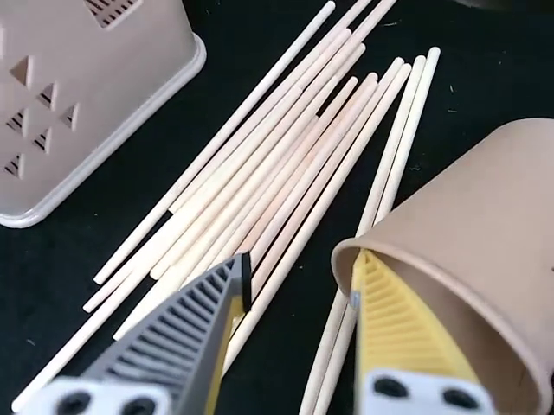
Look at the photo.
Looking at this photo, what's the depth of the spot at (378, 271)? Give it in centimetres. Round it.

12 centimetres.

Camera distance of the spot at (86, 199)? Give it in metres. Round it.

0.20 metres.

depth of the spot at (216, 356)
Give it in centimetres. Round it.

9 centimetres.

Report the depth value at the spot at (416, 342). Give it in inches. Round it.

3 inches.

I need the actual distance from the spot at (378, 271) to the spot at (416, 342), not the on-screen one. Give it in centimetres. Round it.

3 centimetres.

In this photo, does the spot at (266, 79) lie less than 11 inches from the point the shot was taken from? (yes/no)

Yes.

